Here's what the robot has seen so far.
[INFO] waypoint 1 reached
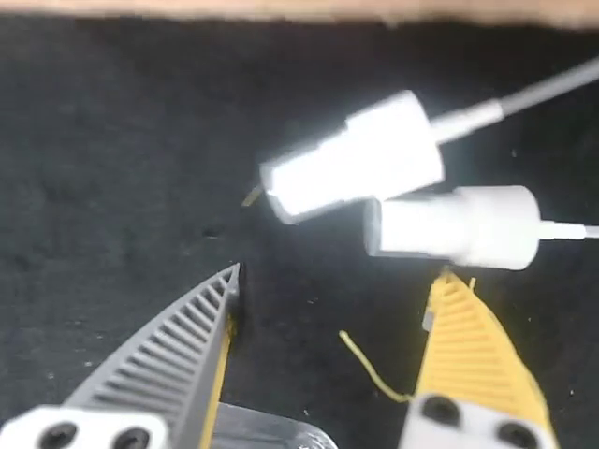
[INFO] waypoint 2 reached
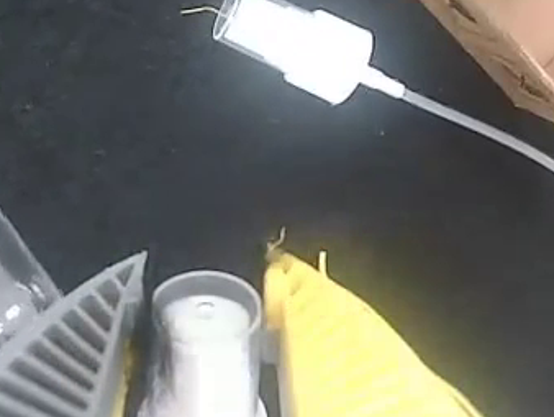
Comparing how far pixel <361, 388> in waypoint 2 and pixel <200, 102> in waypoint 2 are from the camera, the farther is pixel <200, 102> in waypoint 2.
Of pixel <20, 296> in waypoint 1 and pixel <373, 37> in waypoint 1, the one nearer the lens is pixel <373, 37> in waypoint 1.
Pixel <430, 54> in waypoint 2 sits 24.3 cm from the camera.
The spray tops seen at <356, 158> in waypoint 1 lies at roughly 11.1 cm from the camera.
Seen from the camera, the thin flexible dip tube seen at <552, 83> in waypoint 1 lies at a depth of 11.8 cm.
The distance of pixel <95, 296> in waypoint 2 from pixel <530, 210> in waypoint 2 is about 19.9 cm.
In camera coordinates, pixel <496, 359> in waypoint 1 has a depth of 9.1 cm.
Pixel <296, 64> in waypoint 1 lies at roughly 11.6 cm from the camera.
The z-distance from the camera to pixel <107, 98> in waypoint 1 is 12.0 cm.
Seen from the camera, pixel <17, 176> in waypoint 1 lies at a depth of 12.9 cm.
